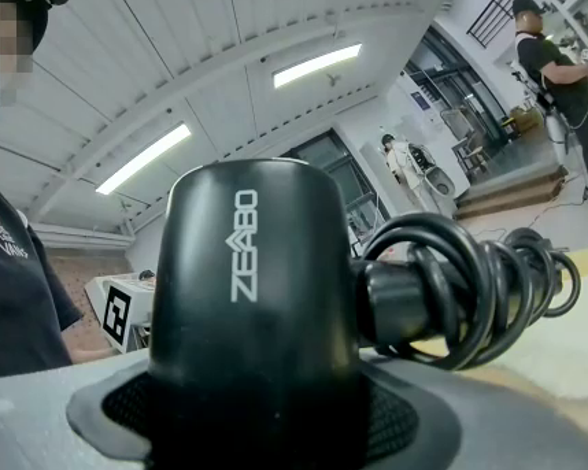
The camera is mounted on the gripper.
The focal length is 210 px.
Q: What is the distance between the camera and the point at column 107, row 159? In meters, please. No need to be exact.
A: 1.79 m
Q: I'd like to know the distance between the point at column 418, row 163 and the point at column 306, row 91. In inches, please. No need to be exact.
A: 79 in
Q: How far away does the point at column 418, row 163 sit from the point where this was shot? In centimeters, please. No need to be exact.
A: 277 cm
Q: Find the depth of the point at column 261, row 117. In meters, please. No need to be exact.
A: 3.04 m
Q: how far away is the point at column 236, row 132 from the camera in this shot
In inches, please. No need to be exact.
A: 120 in
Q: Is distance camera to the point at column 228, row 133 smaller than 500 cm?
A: Yes
